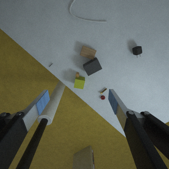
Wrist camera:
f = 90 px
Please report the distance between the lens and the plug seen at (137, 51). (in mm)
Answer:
374 millimeters
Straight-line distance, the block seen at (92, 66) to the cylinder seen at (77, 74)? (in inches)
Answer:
3.1 inches
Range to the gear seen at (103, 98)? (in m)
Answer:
0.509 meters
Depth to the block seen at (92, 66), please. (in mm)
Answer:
387 millimeters
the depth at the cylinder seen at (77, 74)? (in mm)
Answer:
421 millimeters
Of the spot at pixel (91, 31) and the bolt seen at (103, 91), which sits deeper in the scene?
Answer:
the bolt seen at (103, 91)
